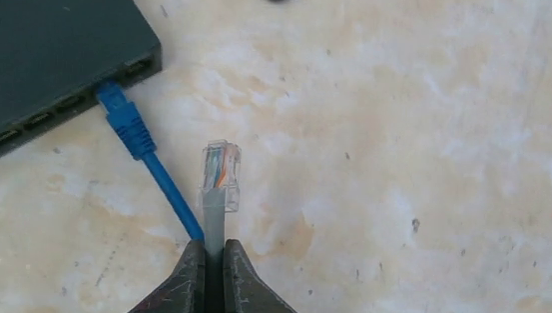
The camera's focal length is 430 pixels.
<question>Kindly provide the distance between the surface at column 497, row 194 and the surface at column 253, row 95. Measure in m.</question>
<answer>0.128 m.</answer>
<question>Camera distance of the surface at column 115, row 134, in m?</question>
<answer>0.189 m.</answer>
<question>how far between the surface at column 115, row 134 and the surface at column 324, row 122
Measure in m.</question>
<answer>0.098 m.</answer>
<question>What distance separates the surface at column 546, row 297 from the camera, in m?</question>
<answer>0.209 m.</answer>
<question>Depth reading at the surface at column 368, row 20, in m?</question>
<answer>0.234 m.</answer>
